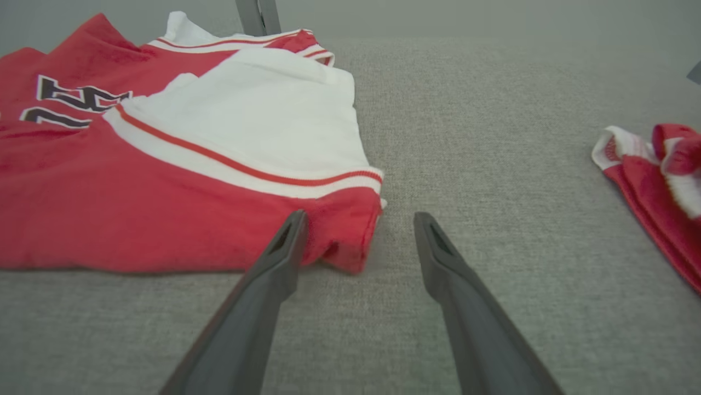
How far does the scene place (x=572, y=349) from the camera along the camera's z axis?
0.086 metres

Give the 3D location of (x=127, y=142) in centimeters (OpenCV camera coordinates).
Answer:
(-11.9, -2.8, 14.1)

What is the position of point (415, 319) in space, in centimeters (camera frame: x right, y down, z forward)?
(2.3, 4.3, 9.3)

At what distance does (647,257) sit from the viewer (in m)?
0.104

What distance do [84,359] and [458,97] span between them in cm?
22.4

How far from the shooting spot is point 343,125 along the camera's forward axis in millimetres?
151

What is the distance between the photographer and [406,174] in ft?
0.441

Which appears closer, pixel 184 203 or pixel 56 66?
pixel 184 203

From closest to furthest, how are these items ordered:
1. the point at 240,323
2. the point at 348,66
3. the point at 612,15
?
the point at 240,323
the point at 348,66
the point at 612,15

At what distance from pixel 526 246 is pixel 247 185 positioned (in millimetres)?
122

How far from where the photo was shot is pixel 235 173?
12.7cm

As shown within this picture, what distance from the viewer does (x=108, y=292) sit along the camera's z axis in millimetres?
101

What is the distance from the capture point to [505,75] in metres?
0.204

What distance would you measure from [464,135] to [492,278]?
85mm

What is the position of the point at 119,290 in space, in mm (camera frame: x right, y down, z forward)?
(-89, 37, 101)

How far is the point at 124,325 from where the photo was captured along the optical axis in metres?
0.093

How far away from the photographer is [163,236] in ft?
0.365

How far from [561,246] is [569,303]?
2.4 cm

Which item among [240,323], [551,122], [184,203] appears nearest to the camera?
[240,323]

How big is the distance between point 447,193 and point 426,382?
7.7cm

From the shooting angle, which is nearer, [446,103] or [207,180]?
[207,180]

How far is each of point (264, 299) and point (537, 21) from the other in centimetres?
68.2
